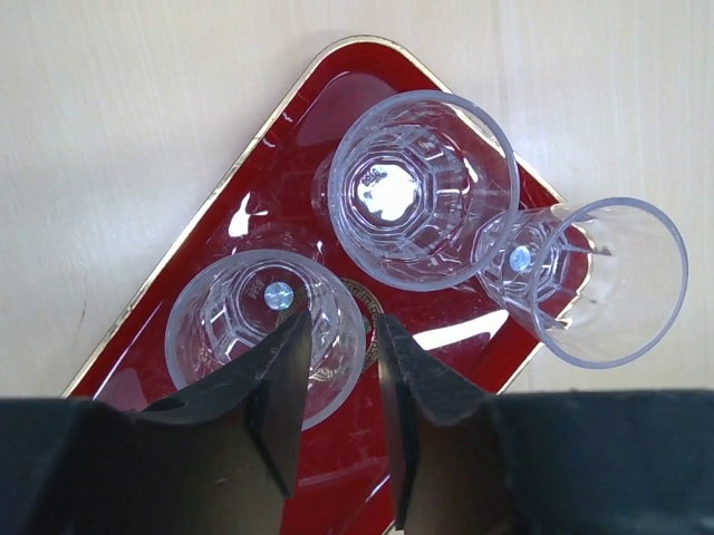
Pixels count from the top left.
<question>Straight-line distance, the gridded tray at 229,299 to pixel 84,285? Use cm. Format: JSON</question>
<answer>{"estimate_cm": null}</answer>
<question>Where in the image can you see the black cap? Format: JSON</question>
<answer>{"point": null}</answer>
